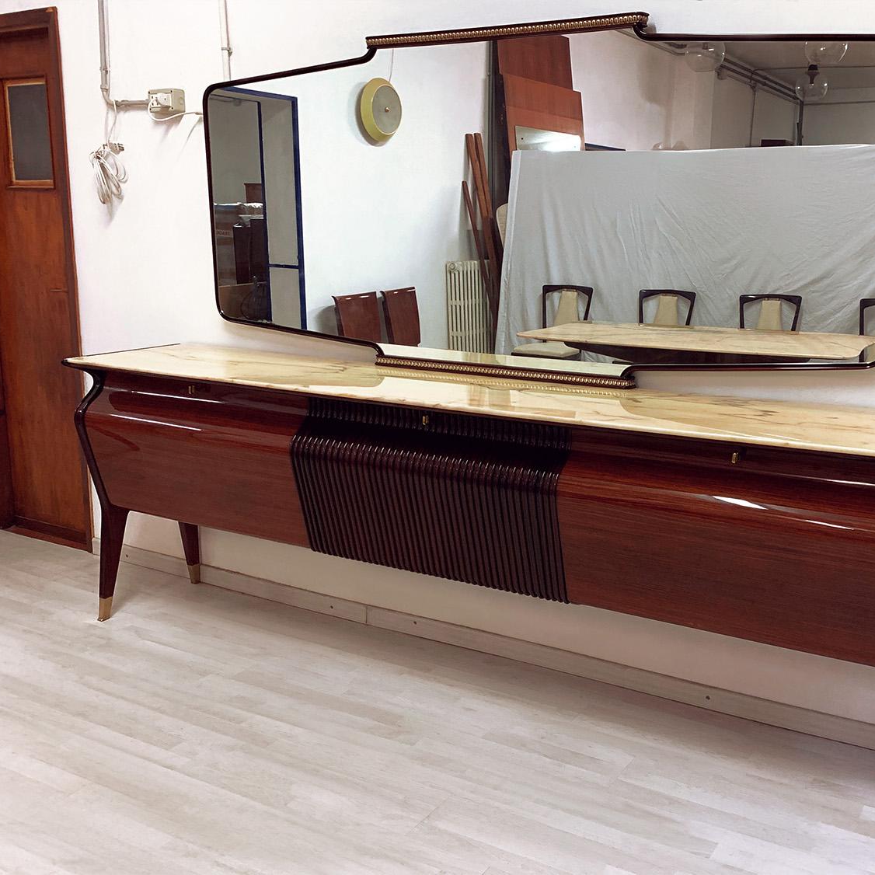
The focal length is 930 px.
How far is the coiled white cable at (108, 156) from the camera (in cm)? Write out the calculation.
Edges: (105, 102), (117, 205)
Physical size: about 36.9 cm
Size in pixels = sqrt((117 - 105)^2 + (205 - 102)^2) = 104 px
Distance = focal length * physical size / size in pixels = 930 * 36.9 / 104 = 330.0 cm
